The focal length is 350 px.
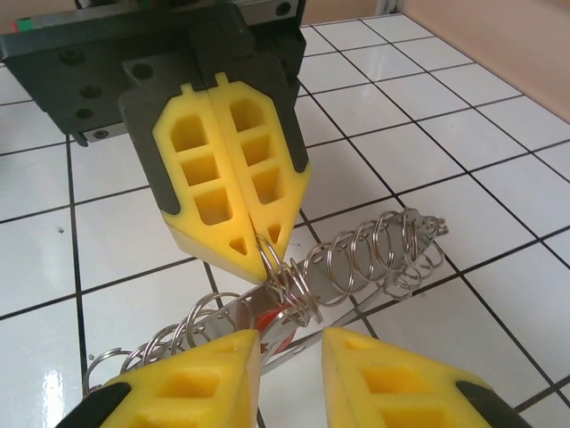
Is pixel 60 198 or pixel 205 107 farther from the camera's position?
pixel 60 198

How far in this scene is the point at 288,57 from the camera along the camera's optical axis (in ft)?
0.497

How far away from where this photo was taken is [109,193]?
343 mm

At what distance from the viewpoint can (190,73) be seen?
112 mm

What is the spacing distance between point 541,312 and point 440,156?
0.194 metres

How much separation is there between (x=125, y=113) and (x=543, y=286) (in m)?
0.348

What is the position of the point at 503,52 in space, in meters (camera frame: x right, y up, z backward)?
(0.349, 0.264, -0.555)

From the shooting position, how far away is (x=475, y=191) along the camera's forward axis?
14.66 inches

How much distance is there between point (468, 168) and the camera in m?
0.396

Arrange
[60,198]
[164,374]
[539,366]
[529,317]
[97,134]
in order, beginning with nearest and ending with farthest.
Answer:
[164,374] → [97,134] → [539,366] → [529,317] → [60,198]

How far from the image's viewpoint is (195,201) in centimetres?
10.9

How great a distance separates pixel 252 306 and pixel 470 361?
8.45 inches

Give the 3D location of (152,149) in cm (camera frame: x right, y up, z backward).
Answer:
(-4.0, 2.1, -10.5)

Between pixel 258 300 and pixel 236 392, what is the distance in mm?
60

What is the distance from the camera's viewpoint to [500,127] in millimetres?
452

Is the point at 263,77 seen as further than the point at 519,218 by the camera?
No

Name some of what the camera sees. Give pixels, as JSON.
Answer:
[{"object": "keyring", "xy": [379, 254]}]

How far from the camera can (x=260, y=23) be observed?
0.445ft
